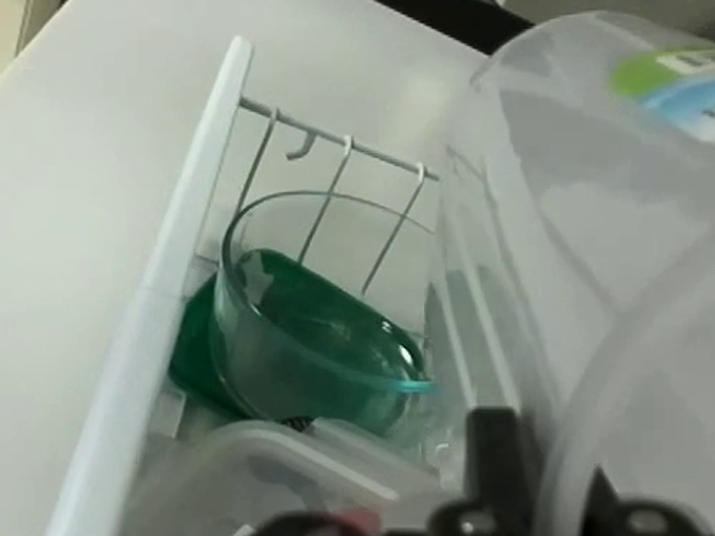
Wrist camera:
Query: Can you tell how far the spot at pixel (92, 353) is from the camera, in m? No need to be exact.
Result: 0.54m
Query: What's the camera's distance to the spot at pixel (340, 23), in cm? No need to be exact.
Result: 92cm
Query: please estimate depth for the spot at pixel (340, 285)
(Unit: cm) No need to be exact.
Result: 64cm
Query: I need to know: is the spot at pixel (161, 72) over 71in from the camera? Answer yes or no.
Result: no
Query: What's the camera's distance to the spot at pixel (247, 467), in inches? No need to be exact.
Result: 17in
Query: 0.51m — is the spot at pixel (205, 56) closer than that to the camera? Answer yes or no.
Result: no
